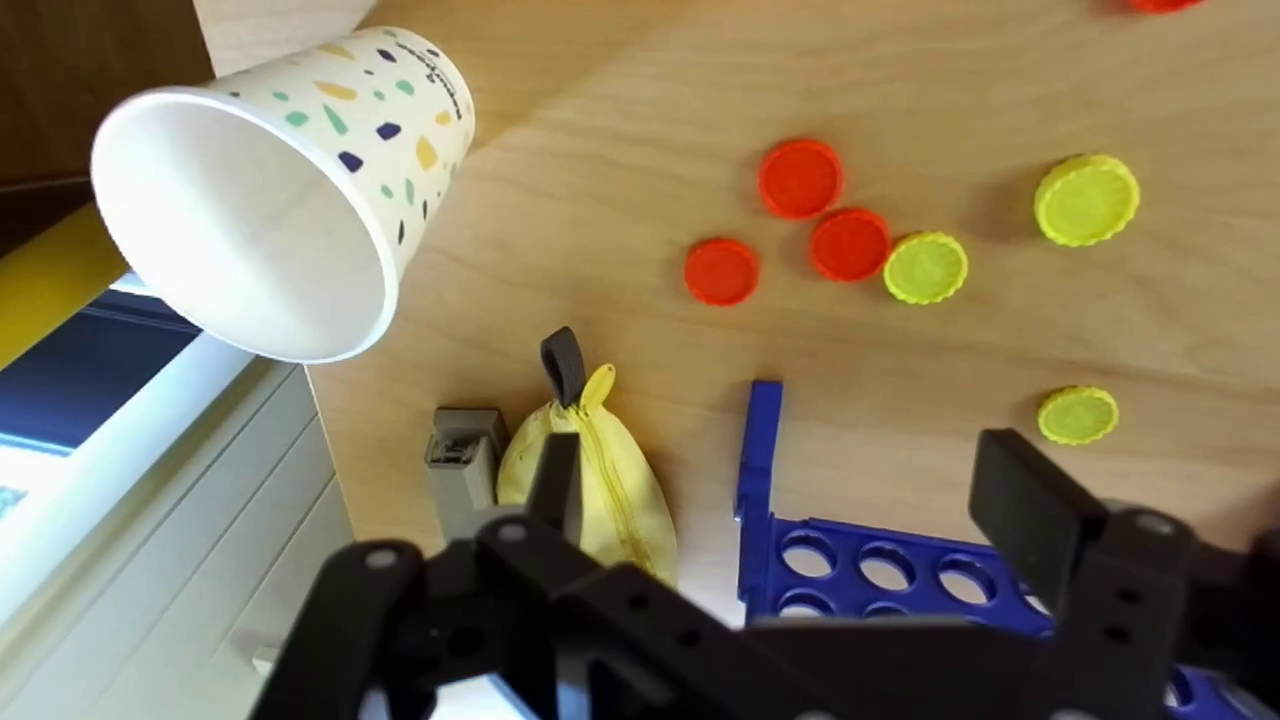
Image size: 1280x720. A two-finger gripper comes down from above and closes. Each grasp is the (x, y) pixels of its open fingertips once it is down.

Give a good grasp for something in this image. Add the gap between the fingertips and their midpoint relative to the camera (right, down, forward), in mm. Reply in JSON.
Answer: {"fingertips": [[1006, 231], [1162, 152]], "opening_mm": 54, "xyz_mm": [160, -63, 271]}

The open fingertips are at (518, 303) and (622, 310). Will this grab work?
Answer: Yes

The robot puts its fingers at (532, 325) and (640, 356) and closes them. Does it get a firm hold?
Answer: Yes

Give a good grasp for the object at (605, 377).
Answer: [[509, 326], [660, 383]]

